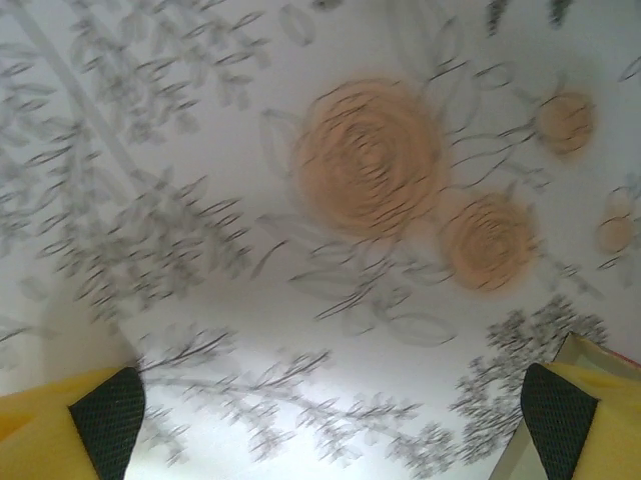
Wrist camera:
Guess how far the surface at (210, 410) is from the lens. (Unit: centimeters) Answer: ~10.1 cm.
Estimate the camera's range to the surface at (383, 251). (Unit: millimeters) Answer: ~103 mm.
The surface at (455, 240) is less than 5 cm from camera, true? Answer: No.
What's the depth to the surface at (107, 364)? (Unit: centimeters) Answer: ~9.3 cm.
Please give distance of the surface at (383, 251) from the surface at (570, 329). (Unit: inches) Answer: ~2.7 in.
